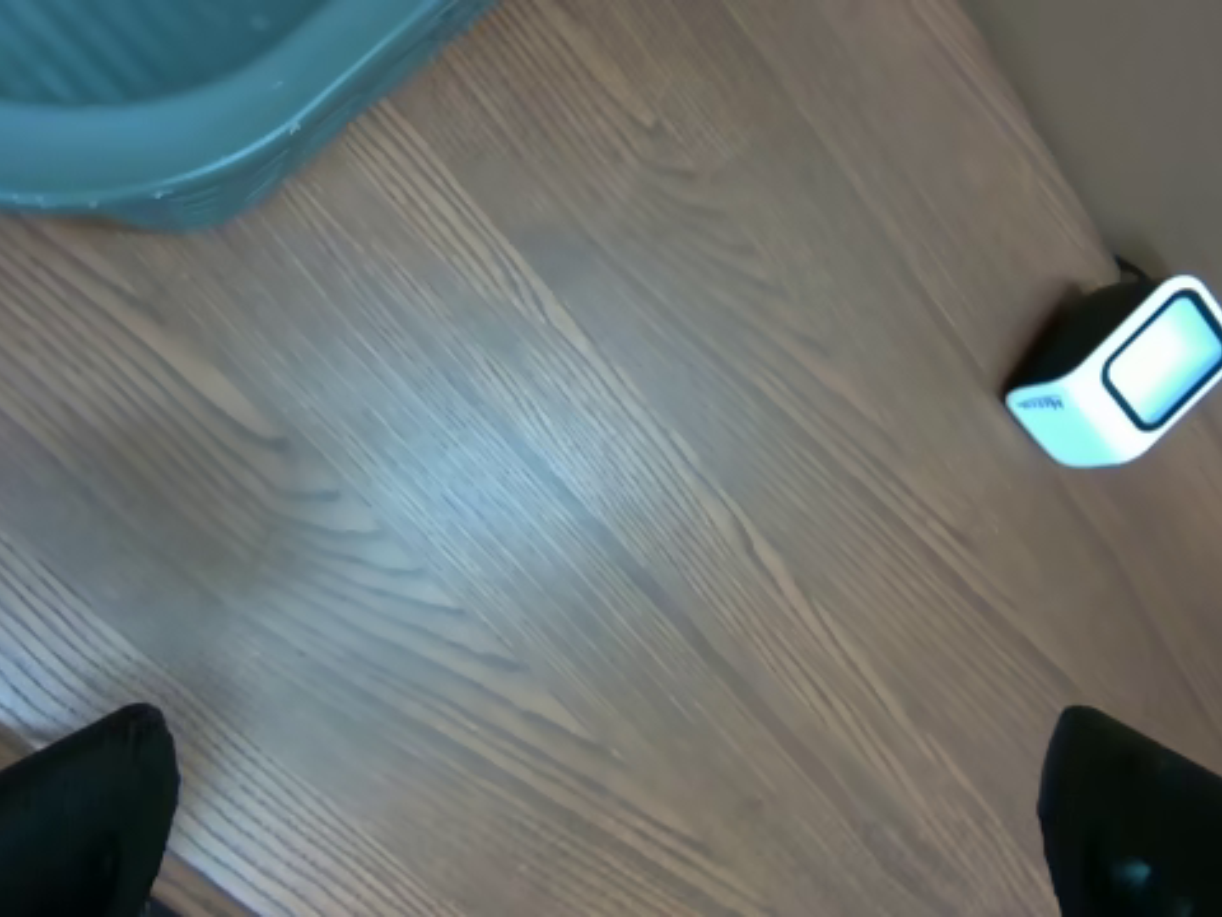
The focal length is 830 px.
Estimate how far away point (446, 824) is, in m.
0.461
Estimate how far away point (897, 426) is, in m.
0.568
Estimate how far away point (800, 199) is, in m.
0.533
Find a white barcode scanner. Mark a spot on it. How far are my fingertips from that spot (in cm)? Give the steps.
Where the fingertips would meet: pixel (586, 754), depth ≈ 9.5 cm
White barcode scanner: pixel (1131, 355), depth ≈ 54.9 cm
Ahead = object depth - fingertip depth = 54.9 - 9.5 = 45.4 cm
Right of the fingertips ≈ 36.1 cm
Down from the fingertips ≈ -10.5 cm
Total distance = √(ahead² + right² + down²) = √(45.4² + 36.1² + (-10.5)²) = 58.9 cm
